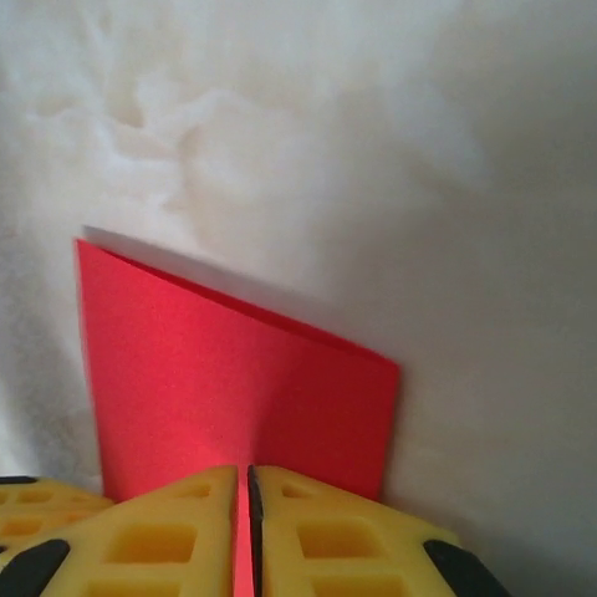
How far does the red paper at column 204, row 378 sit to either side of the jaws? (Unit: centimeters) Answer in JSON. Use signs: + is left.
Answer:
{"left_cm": 0.9}
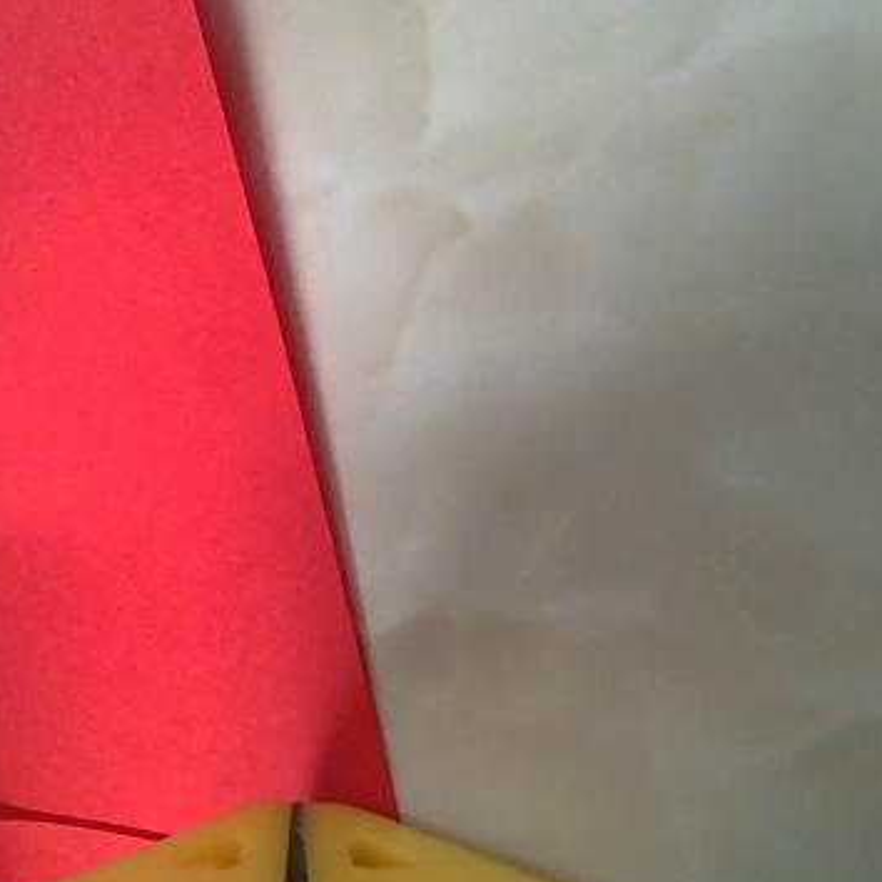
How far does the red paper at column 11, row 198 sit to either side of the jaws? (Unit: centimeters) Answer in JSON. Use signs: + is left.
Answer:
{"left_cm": 3.2}
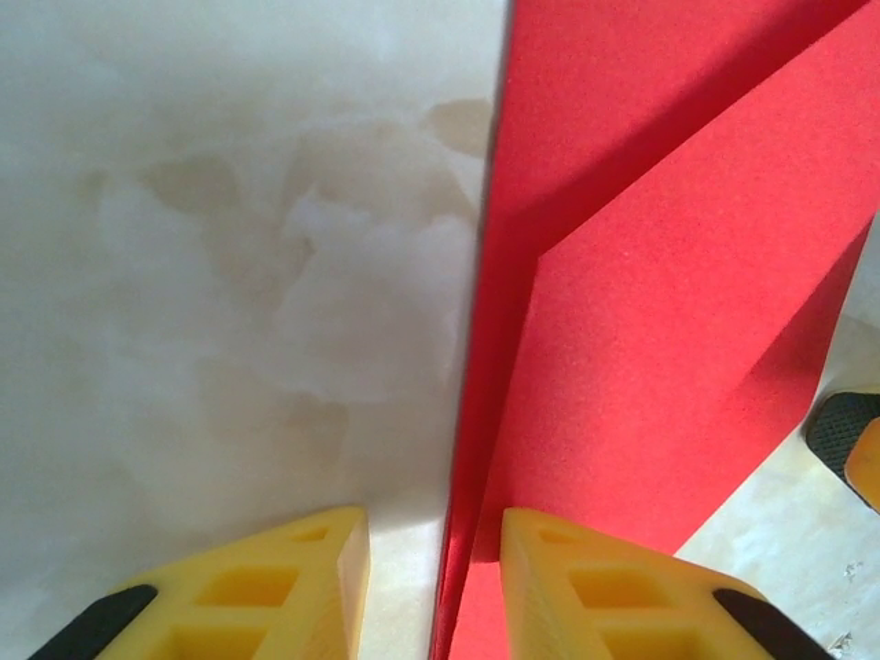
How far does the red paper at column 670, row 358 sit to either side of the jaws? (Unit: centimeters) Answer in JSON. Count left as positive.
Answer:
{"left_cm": -4.5}
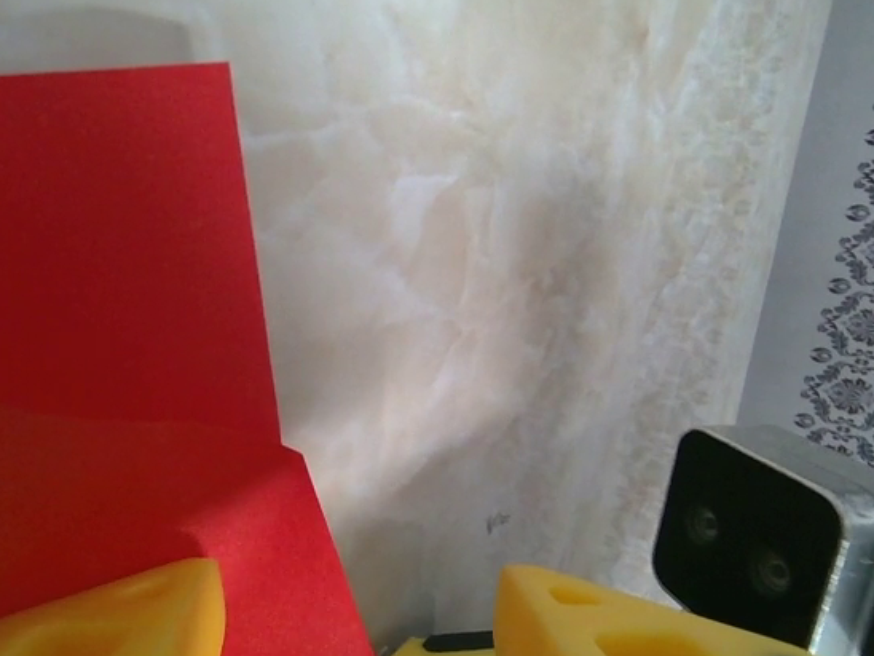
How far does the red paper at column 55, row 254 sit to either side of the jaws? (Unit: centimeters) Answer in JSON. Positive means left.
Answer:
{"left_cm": 3.4}
